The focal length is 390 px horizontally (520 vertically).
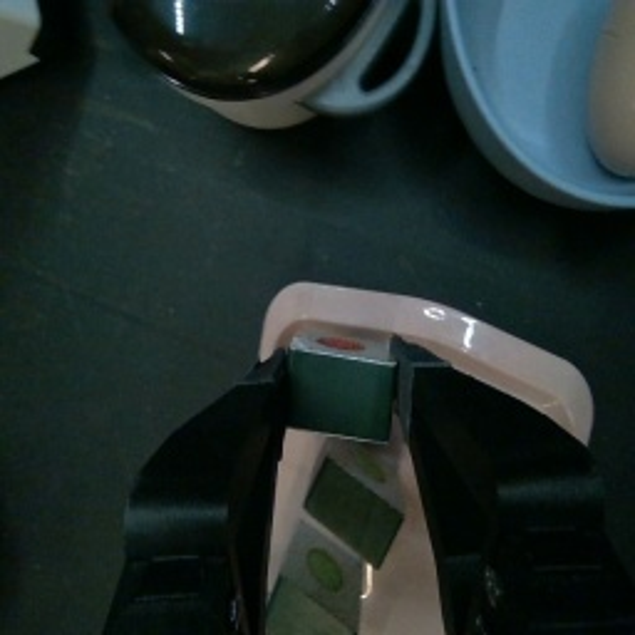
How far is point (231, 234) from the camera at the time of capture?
0.190 metres

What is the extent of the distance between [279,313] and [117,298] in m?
0.089

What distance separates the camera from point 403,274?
180 mm

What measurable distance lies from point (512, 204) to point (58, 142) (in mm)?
225

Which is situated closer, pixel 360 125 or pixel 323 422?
pixel 323 422

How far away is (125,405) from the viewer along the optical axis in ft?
0.670

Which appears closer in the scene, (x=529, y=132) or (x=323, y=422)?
(x=323, y=422)

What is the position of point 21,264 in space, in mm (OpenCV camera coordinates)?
(-161, -21, 208)

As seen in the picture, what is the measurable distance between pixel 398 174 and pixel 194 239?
0.101 meters

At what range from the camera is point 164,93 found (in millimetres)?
191

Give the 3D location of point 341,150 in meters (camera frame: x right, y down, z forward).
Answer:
(0.010, -0.058, 0.181)

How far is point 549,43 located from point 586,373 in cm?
10.8

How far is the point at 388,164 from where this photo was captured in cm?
17.8

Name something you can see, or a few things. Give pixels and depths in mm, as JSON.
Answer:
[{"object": "pink tray", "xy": [509, 360], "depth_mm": 167}]

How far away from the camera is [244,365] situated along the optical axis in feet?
0.636

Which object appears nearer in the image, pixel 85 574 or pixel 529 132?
pixel 529 132

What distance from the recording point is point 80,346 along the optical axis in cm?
20.6

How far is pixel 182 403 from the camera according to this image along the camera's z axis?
0.200 m
